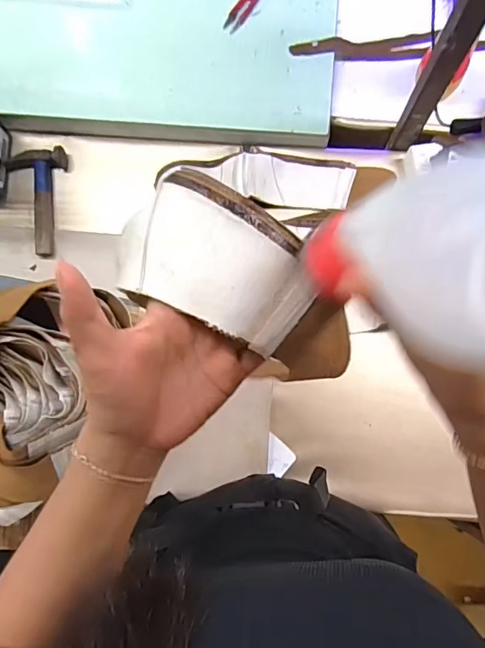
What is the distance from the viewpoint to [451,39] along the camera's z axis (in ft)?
1.683

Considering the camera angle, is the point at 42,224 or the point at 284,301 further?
the point at 42,224

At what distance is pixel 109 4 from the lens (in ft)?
2.413

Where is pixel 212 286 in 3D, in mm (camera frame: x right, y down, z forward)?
(-18, -21, 276)

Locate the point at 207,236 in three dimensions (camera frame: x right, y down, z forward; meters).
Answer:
(-0.021, -0.051, 0.279)

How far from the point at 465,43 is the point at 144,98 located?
0.451m

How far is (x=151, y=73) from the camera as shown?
73.4 cm

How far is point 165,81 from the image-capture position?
73.5cm

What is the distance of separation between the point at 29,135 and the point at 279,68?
0.391 metres

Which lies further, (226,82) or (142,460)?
(226,82)

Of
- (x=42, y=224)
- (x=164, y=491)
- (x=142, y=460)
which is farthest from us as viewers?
(x=42, y=224)

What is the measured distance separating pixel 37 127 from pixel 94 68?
125 mm

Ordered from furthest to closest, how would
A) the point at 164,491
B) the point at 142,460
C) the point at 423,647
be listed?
the point at 164,491 > the point at 142,460 > the point at 423,647

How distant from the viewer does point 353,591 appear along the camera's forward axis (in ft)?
0.819

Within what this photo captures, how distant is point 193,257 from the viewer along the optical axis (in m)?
0.277

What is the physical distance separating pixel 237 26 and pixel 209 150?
18.4cm

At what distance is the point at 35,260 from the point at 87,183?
0.146 meters

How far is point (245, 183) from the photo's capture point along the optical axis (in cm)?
66.8

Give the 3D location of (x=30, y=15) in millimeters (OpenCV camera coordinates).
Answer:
(-313, -455, 723)

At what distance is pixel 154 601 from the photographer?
244 millimetres

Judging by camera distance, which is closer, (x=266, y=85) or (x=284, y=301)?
(x=284, y=301)

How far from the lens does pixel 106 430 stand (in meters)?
0.266

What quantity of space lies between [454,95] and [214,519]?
2.275ft
